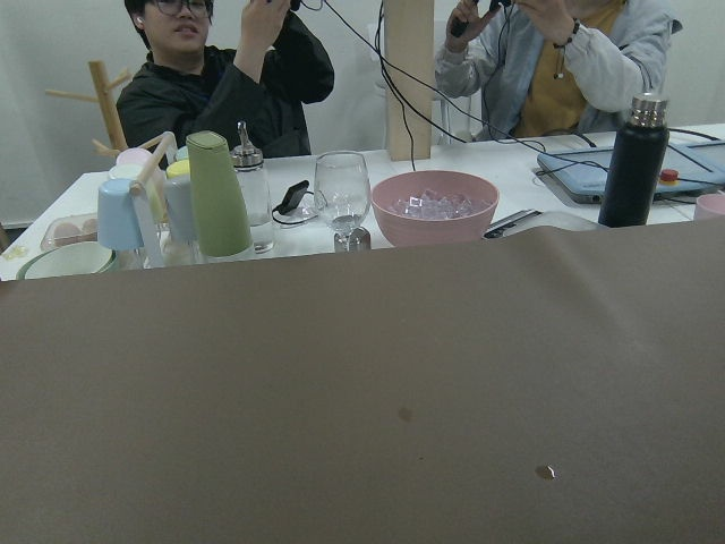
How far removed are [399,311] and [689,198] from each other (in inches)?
28.39

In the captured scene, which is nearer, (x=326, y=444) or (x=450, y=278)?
(x=326, y=444)

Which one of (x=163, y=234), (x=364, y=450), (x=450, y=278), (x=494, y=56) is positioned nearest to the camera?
(x=364, y=450)

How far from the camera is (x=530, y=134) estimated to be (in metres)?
1.507

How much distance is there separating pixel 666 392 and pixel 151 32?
4.126 feet

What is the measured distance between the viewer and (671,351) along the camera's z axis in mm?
466

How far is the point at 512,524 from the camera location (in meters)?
0.337

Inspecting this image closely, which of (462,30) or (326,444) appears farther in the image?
(462,30)

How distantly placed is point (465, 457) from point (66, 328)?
41.8cm

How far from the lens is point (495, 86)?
1518 millimetres

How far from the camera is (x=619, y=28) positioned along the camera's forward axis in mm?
1287

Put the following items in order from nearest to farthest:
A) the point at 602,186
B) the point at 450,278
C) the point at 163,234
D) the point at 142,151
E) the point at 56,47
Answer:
the point at 450,278
the point at 163,234
the point at 142,151
the point at 602,186
the point at 56,47

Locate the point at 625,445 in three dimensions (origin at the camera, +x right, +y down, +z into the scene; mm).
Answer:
(192, 125, 383)

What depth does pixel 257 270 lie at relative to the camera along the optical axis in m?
0.621

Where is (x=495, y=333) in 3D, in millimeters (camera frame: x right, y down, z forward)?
(126, 56, 500)

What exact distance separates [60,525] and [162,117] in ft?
3.463

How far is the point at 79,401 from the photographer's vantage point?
17.67 inches

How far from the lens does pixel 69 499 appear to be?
0.367m

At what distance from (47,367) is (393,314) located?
33.1cm

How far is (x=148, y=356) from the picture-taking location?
0.496m

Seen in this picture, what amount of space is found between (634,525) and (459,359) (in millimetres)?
183

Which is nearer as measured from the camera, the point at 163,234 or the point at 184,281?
the point at 184,281

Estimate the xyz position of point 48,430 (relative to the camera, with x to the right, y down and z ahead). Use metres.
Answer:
(-0.254, 0.125, 0.423)
